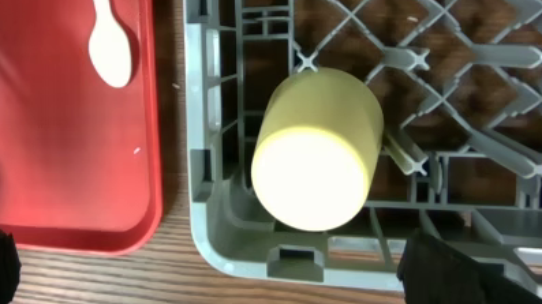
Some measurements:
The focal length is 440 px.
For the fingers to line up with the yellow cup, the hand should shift 2 in right.
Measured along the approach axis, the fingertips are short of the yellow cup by 4 in.
